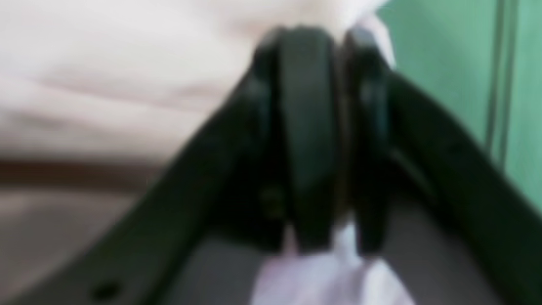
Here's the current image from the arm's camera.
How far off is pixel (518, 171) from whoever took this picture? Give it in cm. ~20.1cm
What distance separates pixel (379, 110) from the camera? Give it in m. ~0.091m
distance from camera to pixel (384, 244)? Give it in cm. ~10.0cm
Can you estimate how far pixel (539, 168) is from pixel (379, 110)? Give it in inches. ~5.6in
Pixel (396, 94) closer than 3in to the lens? no
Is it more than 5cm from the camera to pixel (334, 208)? yes
